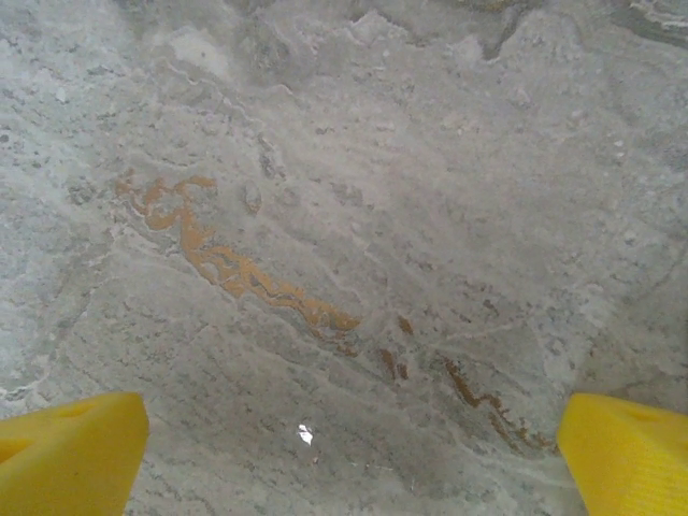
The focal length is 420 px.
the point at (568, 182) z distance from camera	9 cm
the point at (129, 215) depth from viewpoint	11 cm
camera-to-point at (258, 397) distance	10 cm
